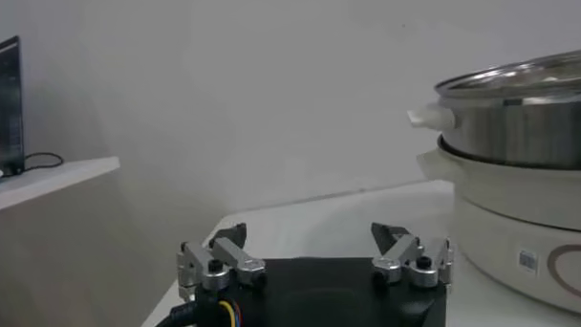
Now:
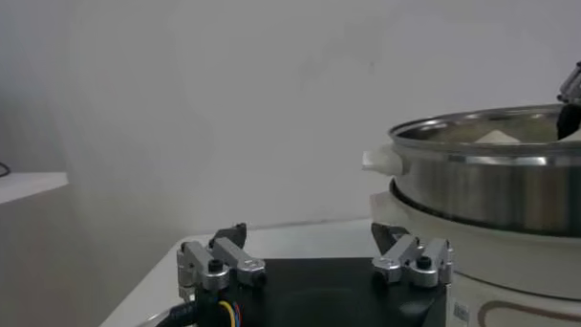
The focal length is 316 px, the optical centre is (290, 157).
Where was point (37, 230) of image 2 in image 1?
[92, 219]
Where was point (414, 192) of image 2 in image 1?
[468, 144]
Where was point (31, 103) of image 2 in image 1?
[74, 100]
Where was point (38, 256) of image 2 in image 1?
[95, 243]
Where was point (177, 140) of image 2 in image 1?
[213, 122]
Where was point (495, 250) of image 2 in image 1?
[562, 191]
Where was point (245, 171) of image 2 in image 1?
[281, 148]
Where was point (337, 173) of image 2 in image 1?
[374, 142]
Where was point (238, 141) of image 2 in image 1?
[272, 119]
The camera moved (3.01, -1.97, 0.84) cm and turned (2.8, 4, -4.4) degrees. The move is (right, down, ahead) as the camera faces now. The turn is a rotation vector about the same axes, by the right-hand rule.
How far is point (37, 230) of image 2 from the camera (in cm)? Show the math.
Match in image 1: (92, 219)
Lens distortion: small
Without the rotation = (92, 219) rotated by (-2.8, -4, 4.4) degrees = (52, 221)
Disparity in x = 52 − 37 = 15 px
Pixels from centre = 52 − 290 = -238 px
Depth = (focal length × move right − pixels from centre × move ahead) / disparity = (316 × 3.01 − (-238) × 0.84) / 15 = (951.16 − (-199.92)) / 15 = 1151.08 / 15 = 76.7 cm
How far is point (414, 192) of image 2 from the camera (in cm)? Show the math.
Match in image 1: (468, 144)
Lens distortion: small
Without the rotation = (468, 144) rotated by (-2.8, -4, 4.4) degrees = (440, 172)
Disparity in x = 440 − 414 = 26 px
Pixels from centre = 440 − 290 = 150 px
Depth = (focal length × move right − pixels from centre × move ahead) / disparity = (316 × 3.01 − 150 × 0.84) / 26 = (951.16 − 126) / 26 = 825.16 / 26 = 31.7 cm
